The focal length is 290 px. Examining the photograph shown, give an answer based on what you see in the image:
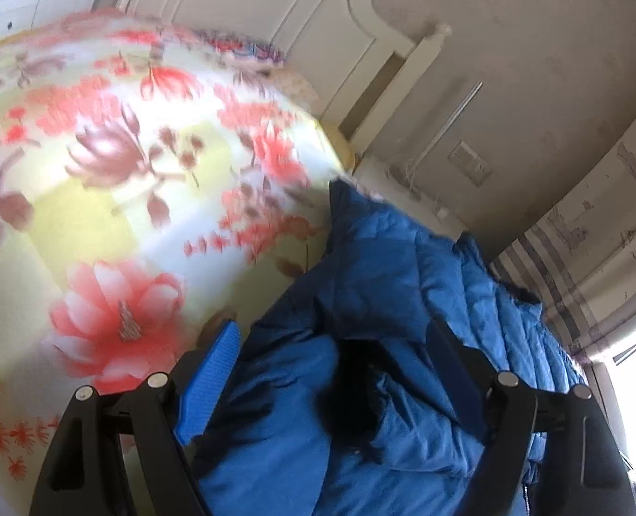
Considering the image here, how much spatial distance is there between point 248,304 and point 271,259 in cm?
4.3

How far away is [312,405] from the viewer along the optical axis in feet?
0.391

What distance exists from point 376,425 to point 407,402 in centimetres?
1.9

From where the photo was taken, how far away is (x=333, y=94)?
0.884 metres

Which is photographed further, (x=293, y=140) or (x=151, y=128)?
(x=293, y=140)

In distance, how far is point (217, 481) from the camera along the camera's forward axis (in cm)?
7.8

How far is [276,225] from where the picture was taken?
0.732 feet

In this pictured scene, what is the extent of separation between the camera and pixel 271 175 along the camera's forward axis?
0.833 feet

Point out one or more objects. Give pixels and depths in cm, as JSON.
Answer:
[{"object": "jacket", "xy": [380, 267], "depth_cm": 16.3}]

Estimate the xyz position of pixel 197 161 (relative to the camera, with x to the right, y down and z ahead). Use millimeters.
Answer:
(-87, -68, 184)

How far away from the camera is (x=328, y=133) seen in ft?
2.841

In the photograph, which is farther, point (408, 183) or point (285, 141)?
point (408, 183)

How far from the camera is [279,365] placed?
4.80 inches

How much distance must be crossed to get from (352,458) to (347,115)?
100.7 centimetres

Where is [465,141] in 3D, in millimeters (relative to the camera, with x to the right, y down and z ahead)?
(526, -418, 873)

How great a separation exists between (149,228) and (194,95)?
0.436ft

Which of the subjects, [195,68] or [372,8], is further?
[372,8]

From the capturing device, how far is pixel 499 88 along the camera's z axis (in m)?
0.722
